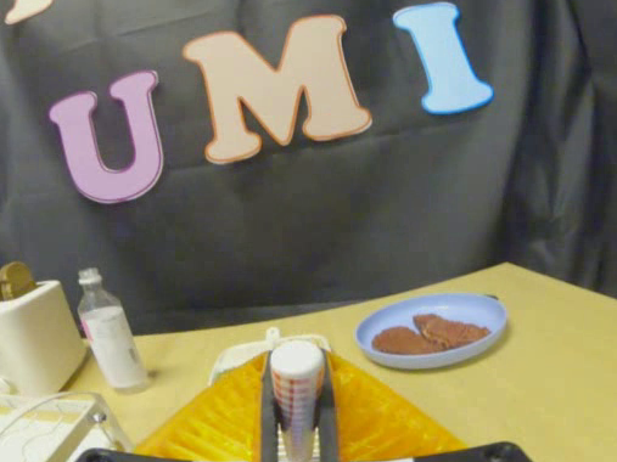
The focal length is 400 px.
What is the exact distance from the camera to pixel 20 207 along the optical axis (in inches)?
31.32

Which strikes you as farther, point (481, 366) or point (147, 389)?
point (147, 389)

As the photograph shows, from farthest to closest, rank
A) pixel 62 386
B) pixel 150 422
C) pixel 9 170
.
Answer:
1. pixel 9 170
2. pixel 62 386
3. pixel 150 422

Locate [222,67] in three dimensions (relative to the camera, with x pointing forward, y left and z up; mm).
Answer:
(789, 189, 408)

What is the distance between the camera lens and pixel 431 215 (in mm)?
824

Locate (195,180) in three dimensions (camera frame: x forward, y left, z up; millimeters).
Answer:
(829, 244, 122)

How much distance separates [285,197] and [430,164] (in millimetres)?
321

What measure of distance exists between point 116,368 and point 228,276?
424mm

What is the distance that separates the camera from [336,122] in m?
0.812

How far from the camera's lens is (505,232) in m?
0.809

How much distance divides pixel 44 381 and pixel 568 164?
1.099 meters

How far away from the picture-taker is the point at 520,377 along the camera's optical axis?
14.72 inches

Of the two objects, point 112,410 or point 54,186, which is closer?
point 112,410

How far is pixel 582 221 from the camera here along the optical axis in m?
0.769

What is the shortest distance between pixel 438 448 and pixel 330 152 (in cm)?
78.5

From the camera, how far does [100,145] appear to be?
80.9 cm

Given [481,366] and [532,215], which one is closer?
[481,366]

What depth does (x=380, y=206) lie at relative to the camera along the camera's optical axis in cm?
84.0

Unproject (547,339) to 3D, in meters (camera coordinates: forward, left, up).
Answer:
(0.431, -0.306, -0.168)

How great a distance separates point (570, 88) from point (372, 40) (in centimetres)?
48.9

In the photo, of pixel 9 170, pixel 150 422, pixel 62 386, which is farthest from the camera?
pixel 9 170

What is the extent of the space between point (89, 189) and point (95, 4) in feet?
1.822

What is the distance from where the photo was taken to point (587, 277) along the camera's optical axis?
80.6 cm
